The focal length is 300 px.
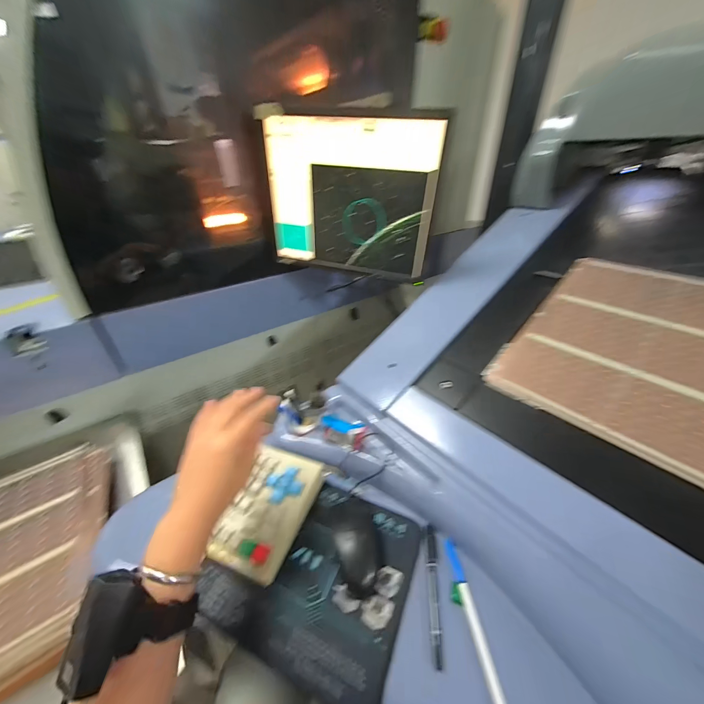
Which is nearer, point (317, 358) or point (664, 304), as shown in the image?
point (664, 304)

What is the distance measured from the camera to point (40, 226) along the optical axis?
513 millimetres

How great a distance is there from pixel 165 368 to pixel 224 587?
65.9 cm

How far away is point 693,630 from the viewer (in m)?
0.26

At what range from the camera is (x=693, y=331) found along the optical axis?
0.42m

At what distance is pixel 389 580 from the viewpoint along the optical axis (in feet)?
1.20

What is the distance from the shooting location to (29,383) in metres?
0.64

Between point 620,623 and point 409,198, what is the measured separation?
647 mm

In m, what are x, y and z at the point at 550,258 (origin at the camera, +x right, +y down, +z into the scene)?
(0.403, -0.190, 0.605)

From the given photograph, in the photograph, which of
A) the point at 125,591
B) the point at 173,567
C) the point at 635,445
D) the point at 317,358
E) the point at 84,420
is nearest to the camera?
the point at 125,591

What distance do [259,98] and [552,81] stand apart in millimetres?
1619

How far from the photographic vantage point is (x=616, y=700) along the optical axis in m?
0.28

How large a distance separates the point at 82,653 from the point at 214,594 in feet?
0.57

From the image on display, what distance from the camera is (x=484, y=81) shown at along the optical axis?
3.107 feet

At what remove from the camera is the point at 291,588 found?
0.37 m

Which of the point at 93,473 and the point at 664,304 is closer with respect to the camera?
the point at 664,304

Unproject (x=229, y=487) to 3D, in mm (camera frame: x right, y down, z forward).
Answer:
(-132, 146, 320)

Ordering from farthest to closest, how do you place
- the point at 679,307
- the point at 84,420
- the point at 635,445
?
the point at 84,420 → the point at 679,307 → the point at 635,445

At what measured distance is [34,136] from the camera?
1.556 ft

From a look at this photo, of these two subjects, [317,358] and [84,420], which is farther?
[317,358]

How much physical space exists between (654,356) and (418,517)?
0.40m

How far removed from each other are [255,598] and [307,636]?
76 millimetres

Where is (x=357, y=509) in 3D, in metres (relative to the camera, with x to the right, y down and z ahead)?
(0.008, 0.223, 0.421)
